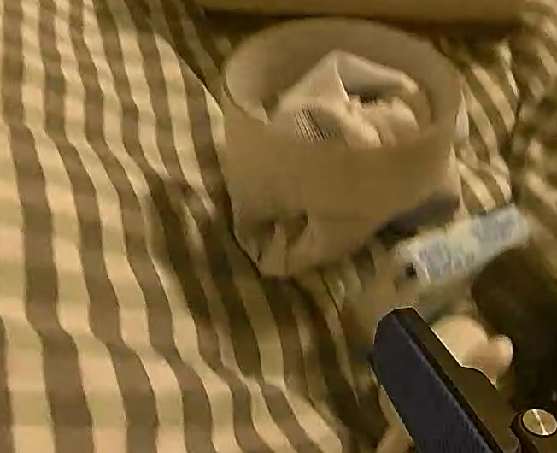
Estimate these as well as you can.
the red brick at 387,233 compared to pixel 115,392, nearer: no red brick visible
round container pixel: 341,126
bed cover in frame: yes
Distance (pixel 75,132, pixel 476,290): 16.0 cm
